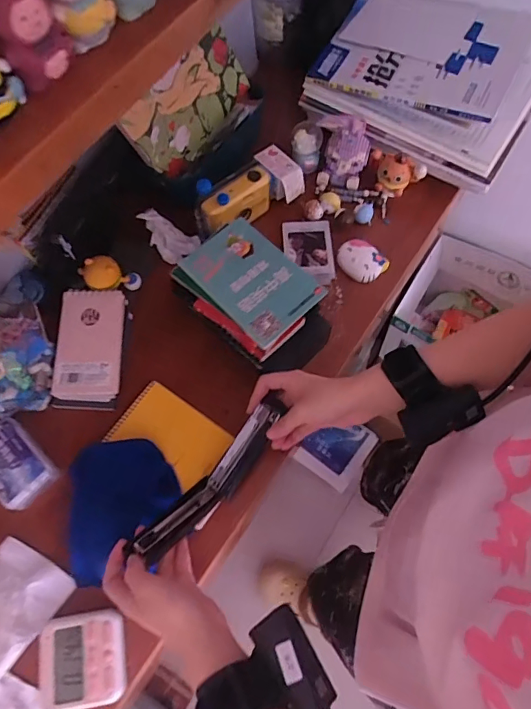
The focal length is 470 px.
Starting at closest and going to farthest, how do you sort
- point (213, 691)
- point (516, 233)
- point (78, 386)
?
point (213, 691)
point (78, 386)
point (516, 233)

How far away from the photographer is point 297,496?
1.420m

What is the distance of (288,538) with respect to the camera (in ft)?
4.684

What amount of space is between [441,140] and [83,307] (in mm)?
523

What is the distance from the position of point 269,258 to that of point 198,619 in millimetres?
363

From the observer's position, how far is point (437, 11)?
29.04 inches

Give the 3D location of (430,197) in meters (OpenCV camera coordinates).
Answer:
(0.235, -0.223, 0.665)

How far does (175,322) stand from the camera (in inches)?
25.34

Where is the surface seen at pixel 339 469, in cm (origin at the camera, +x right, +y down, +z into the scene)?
(20.0, 31.0, 126.1)

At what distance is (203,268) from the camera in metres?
0.537

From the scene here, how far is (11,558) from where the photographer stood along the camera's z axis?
0.504 meters

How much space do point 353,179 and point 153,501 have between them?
510mm

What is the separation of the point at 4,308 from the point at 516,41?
29.27 inches

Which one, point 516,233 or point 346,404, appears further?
point 516,233

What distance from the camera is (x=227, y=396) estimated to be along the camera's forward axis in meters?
0.654

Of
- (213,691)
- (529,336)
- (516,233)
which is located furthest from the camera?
(516,233)

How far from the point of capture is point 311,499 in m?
1.420

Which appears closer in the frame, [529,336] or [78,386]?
[529,336]

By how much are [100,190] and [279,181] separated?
240 mm

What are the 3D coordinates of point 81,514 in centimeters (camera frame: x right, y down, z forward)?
(-20.0, 17.3, 50.8)

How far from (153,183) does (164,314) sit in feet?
0.585

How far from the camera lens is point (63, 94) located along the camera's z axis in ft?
0.960

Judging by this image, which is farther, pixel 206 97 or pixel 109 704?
pixel 206 97
